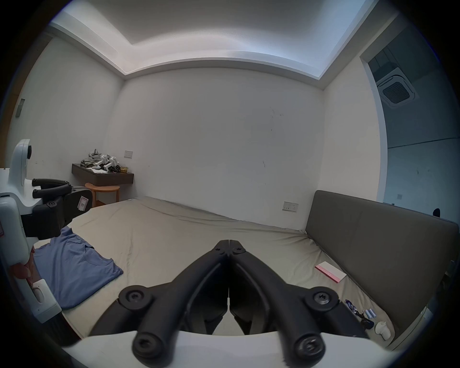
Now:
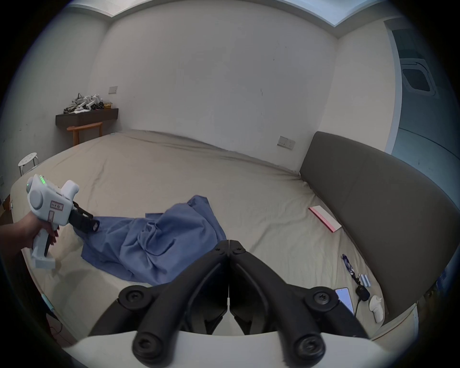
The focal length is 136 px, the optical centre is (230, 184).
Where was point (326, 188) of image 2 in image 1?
[330, 243]
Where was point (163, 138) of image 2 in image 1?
[178, 210]
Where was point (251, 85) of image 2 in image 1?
[254, 158]
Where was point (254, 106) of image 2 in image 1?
[258, 178]
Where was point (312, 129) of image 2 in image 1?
[311, 189]
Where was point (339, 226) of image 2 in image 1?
[344, 275]
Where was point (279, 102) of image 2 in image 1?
[280, 171]
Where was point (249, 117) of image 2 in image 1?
[255, 188]
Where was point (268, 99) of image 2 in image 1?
[270, 169]
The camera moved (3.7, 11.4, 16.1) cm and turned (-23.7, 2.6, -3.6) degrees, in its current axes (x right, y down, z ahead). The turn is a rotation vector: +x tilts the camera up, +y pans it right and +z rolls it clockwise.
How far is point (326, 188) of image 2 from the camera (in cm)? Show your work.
Match in image 1: (330, 243)
Lens distortion: too large to triangulate
Depth by eye ≈ 84.7 cm
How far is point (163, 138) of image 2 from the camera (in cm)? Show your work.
Match in image 1: (178, 210)
Lens distortion: too large to triangulate
Depth by eye ≈ 113.8 cm
